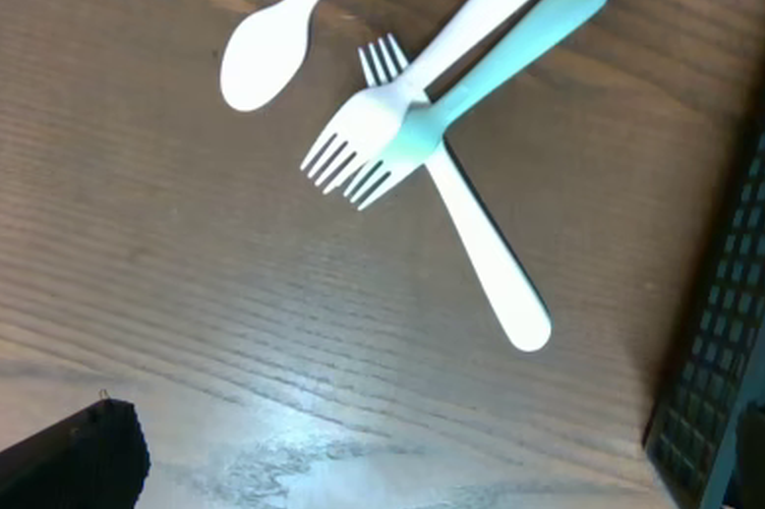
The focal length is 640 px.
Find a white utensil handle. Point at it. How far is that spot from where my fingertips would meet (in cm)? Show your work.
Where the fingertips would meet: at (426, 437), depth ≈ 9.5 cm
White utensil handle: at (518, 307), depth ≈ 30.5 cm
Ahead = object depth − fingertip depth = 30.5 − 9.5 = 21.0 cm
Right of the fingertips ≈ 4.2 cm
Down from the fingertips ≈ 1.2 cm
Distance = √(ahead² + right² + down²) = √(21.0² + 4.2² + 1.2²) = 21.4 cm
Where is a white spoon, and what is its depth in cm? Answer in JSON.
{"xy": [264, 54], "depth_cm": 29.5}
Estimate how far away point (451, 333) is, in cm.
30.4
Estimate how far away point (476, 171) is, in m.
0.30
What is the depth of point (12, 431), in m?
0.29
